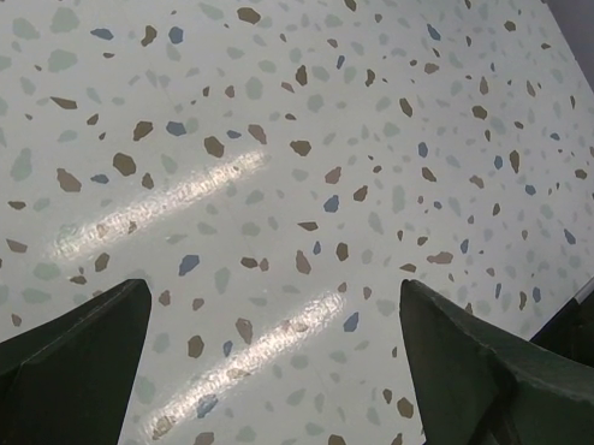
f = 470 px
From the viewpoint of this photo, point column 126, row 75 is 36 centimeters away.
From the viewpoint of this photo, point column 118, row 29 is 36 centimeters away.
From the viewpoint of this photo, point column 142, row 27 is 37 centimeters away.
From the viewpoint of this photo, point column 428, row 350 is 12 centimeters away.
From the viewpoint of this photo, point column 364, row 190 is 43 centimeters away.
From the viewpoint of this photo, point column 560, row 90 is 57 centimeters away.
